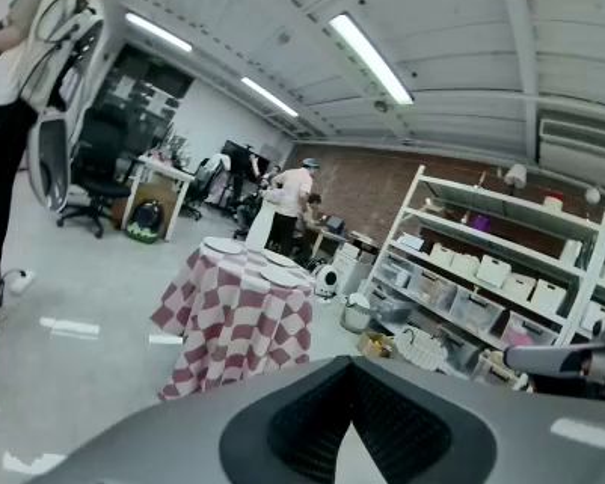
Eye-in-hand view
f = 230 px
> Note to self: check how much farther point (x=468, y=131) is from the camera than the table @ (x=237, y=314).
1.75 m
> Depth reading at point (x=472, y=145)?
2.66 m
> How much distance separates the camera from point (x=356, y=156)?
4.23 m
